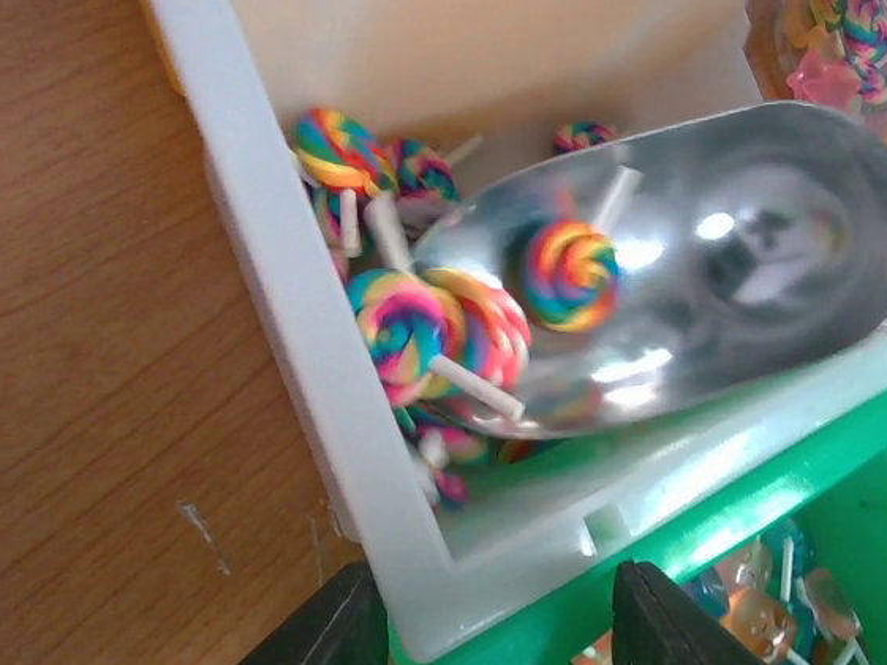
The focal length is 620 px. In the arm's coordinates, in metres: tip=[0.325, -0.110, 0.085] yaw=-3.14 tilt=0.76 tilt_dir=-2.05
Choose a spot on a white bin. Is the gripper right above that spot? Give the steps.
White bin: at (441, 68)
Going straight down, the gripper lands at: (501, 601)
Gap right in the image ≈ -0.002 m
Gap up in the image ≈ 0.117 m
Image right, in the arm's axes = (cos(yaw), sin(yaw)) = (cos(-3.14), sin(-3.14)) = (-1.000, -0.002)
Image up, in the arm's axes = (-sin(yaw), cos(yaw)) = (0.002, -1.000)
Move = gap right × image right + gap up × image up = -0.002 × (-1.000, -0.002) + 0.117 × (0.002, -1.000) = (0.002, -0.117) m
New position = tip + move = (0.325, -0.110) + (0.002, -0.117) = (0.327, -0.227) m
Distance to move = √(0.002² + (-0.117)²) = 0.117 m
Lined up (within 0.02 m)? 0.117 ≥ 0.02, so no
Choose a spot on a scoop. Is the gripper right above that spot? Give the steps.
Scoop: at (764, 234)
Going straight down, the gripper lands at: (501, 601)
Gap right in the image ≈ 0.063 m
Gap up in the image ≈ 0.073 m
Image right, in the arm's axes = (cos(yaw), sin(yaw)) = (cos(-3.14), sin(-3.14)) = (-1.000, -0.002)
Image up, in the arm's axes = (-sin(yaw), cos(yaw)) = (0.002, -1.000)
Move = gap right × image right + gap up × image up = 0.063 × (-1.000, -0.002) + 0.073 × (0.002, -1.000) = (-0.063, -0.073) m
New position = tip + move = (0.325, -0.110) + (-0.063, -0.073) = (0.262, -0.183) m
Distance to move = √((-0.063)² + (-0.073)²) = 0.096 m
Lined up (within 0.02 m)? 0.096 ≥ 0.02, so no
